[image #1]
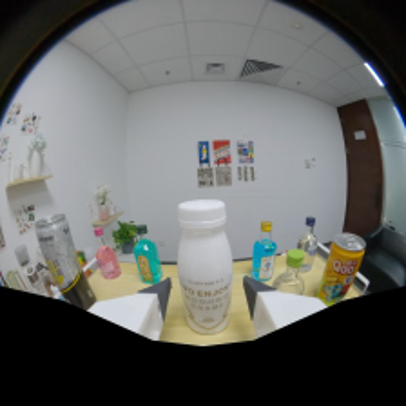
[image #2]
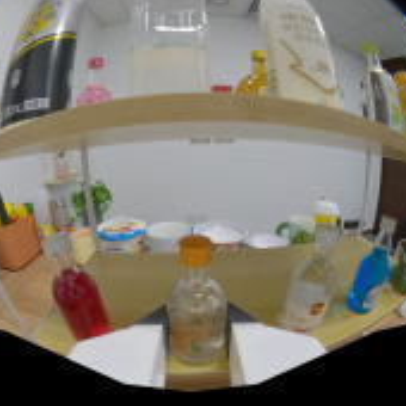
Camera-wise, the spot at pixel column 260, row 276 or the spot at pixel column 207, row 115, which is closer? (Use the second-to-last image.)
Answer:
spot at pixel column 260, row 276
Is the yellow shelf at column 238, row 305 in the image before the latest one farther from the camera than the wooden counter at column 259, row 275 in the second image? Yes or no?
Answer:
no
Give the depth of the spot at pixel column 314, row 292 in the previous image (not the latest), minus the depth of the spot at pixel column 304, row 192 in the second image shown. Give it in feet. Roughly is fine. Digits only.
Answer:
-6
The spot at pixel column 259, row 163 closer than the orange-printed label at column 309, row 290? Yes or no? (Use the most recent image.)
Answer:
no
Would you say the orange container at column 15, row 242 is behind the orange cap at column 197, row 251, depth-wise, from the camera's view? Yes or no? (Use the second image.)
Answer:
yes
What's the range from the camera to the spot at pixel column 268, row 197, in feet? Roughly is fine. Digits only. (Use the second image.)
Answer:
7
